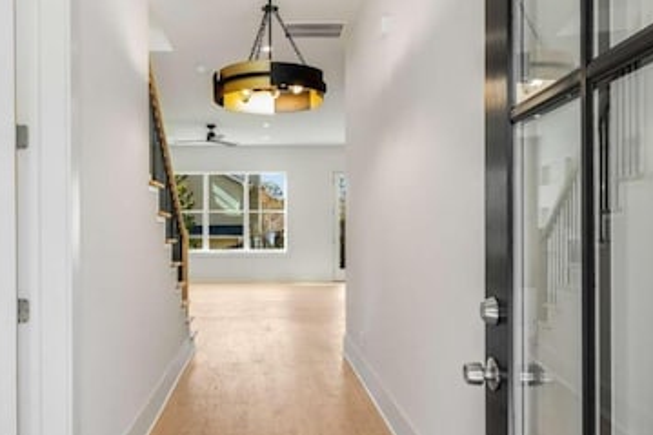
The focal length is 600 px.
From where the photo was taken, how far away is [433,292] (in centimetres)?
270

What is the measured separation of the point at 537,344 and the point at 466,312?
117 cm

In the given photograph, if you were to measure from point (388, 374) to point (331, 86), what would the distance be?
4.25 metres

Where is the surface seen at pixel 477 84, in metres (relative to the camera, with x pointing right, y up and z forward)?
(0.52, 0.46, 2.19)

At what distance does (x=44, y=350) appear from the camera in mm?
1954

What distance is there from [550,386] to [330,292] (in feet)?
31.7

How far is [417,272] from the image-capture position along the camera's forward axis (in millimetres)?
2993

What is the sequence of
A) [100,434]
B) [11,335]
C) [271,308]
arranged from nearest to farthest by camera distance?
[11,335] < [100,434] < [271,308]

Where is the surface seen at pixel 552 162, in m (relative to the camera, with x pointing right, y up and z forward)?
(0.37, 0.09, 1.05)

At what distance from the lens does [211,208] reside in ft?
40.7

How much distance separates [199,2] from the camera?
4353 mm

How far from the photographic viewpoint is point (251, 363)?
508 centimetres

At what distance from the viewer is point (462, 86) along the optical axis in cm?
234

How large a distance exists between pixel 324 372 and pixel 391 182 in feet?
6.27

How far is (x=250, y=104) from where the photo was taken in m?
3.67

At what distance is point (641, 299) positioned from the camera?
33.4 inches

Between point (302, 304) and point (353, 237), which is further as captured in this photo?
point (302, 304)

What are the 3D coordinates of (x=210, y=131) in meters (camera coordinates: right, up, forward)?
(-1.95, 1.42, 9.93)

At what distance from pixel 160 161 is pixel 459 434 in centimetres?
274

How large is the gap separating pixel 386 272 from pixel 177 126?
6.79 meters

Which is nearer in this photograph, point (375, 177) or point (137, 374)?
point (137, 374)

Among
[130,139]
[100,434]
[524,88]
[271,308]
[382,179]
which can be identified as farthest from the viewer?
[271,308]

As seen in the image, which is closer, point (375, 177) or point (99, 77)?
point (99, 77)
